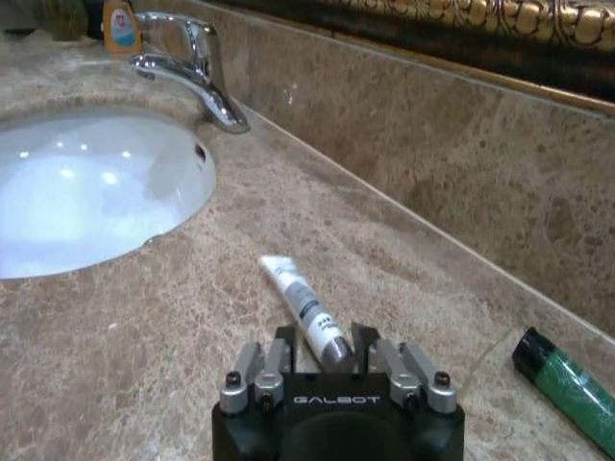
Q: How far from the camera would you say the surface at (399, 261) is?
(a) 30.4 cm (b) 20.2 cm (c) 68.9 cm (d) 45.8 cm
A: a
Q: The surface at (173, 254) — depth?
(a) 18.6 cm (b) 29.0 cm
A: b
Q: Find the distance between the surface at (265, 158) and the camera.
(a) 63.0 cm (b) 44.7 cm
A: b
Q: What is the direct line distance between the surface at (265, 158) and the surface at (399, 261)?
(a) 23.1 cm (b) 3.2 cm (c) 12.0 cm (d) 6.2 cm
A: a
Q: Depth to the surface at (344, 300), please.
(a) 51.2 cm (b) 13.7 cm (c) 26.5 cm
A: c
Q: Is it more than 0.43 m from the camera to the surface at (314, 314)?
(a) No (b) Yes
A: a
